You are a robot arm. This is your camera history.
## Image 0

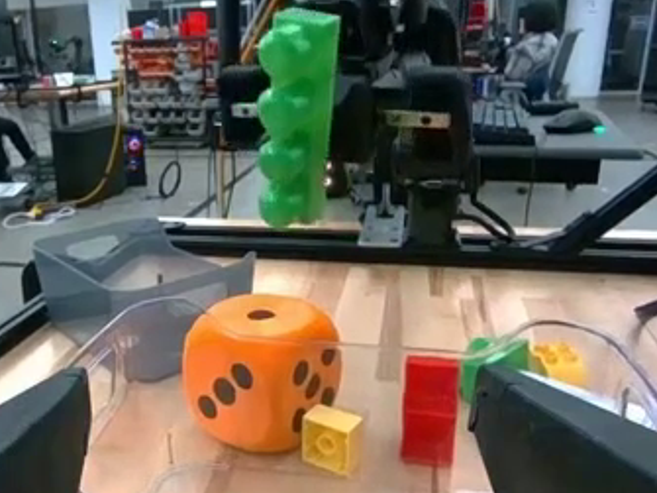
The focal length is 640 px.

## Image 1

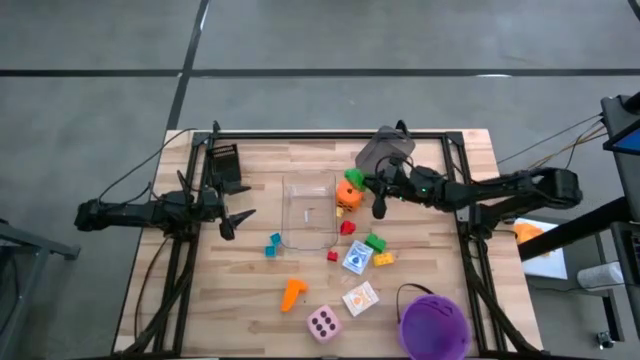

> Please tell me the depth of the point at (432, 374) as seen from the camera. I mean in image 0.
15 in
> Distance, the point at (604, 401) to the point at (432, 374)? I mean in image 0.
5 in
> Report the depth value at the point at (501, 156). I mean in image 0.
45 in
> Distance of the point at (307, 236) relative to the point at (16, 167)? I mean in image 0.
183 in
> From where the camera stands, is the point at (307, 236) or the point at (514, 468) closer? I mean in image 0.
the point at (514, 468)
